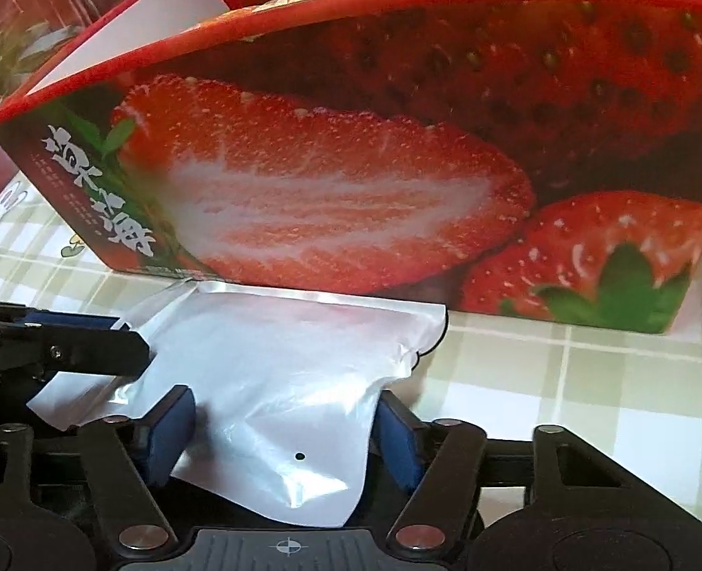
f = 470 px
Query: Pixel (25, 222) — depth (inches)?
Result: 14.6 inches
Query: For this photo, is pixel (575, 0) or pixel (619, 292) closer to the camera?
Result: Pixel (575, 0)
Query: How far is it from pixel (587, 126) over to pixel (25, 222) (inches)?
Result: 18.0 inches
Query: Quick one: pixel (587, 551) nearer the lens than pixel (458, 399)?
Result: Yes
